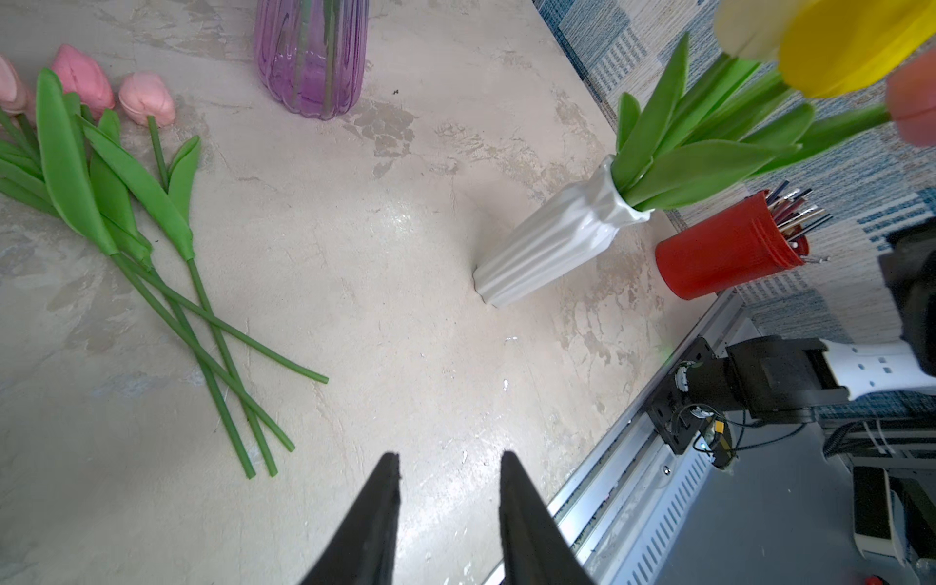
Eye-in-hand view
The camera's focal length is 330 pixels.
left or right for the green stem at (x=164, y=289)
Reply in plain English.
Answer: The side of the gripper that the green stem at (x=164, y=289) is on is the left.
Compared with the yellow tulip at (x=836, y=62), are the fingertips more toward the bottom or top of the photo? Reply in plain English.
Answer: The fingertips are nearer the bottom of the photo than the yellow tulip at (x=836, y=62).
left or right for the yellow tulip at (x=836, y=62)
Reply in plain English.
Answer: The side of the gripper that the yellow tulip at (x=836, y=62) is on is the right.
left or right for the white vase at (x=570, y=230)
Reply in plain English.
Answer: The side of the gripper that the white vase at (x=570, y=230) is on is the right.
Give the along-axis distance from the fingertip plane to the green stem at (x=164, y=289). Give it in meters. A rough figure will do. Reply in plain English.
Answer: Along where the gripper points, the separation between its tips and the green stem at (x=164, y=289) is 0.15 m.
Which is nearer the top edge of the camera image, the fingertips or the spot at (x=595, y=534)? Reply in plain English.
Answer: The fingertips are closer to the top edge than the spot at (x=595, y=534).
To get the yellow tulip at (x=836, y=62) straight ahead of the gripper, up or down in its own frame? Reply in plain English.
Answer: To aim directly at the yellow tulip at (x=836, y=62), the end effector must shift, in its own frame, up.
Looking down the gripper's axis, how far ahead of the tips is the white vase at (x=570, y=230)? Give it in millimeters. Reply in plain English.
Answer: The fingertips would come level with the white vase at (x=570, y=230) after a forward move of 182 mm.
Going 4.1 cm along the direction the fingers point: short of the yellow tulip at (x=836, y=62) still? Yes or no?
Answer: Yes.
